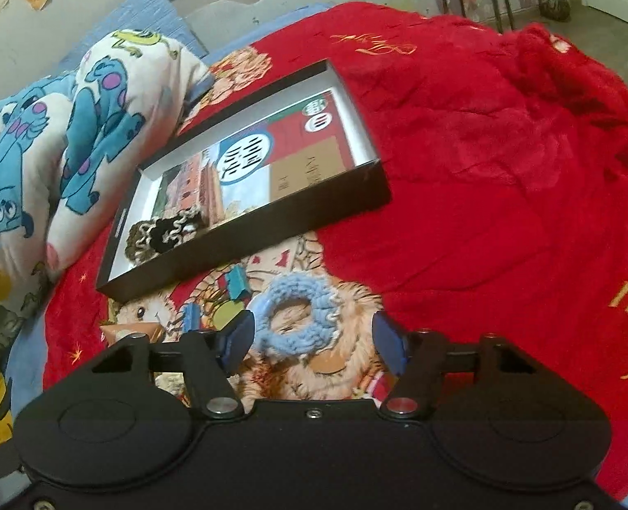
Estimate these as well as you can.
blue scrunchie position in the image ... (301, 316)
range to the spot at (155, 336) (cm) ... 24.4
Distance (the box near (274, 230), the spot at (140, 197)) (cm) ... 27.1
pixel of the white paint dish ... White paint dish not found.
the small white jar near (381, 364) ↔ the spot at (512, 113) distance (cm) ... Not found.
